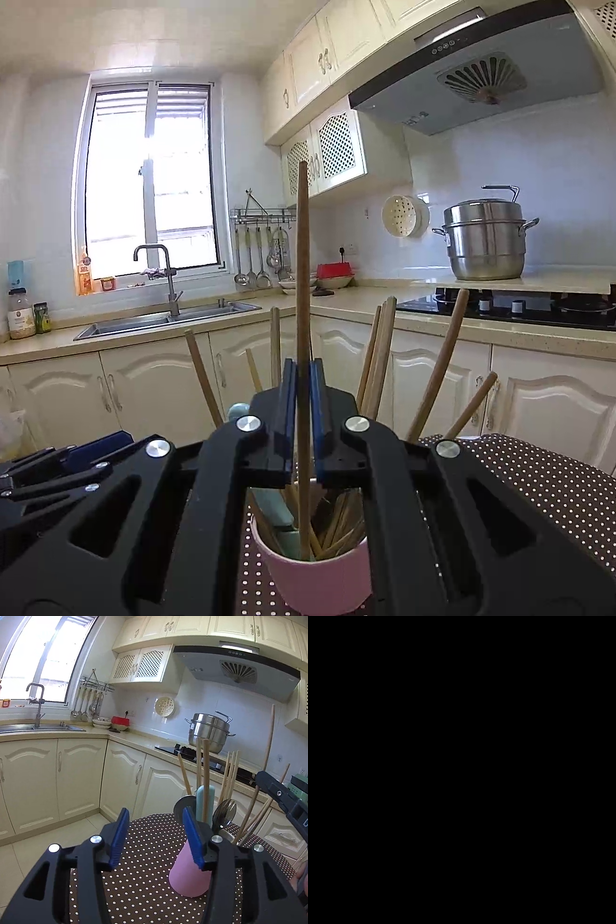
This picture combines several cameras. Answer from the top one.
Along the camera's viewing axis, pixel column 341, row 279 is 163.8cm out.
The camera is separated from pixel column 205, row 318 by 105.6cm.
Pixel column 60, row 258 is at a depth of 107.7cm.
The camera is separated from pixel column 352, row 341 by 97.8cm.
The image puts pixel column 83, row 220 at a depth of 118.6cm.
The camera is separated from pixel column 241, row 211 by 156.8cm.
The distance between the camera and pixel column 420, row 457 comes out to 6.9cm.
